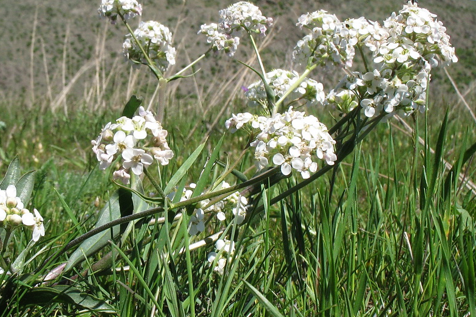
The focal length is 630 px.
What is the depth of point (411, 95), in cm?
25.2
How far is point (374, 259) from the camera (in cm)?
29.5
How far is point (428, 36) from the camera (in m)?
0.254
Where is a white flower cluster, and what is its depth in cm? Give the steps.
Location: (394, 62)
Opposite edges: (346, 110), (435, 15)
Size in pixels = √((435 − 346)² + (110 − 15)²) = 130 px
Actual size ≈ 5.2 cm
Distance = focal length × actual size ÷ size in pixels = 630 × 5.2 ÷ 130 = 25.2 cm
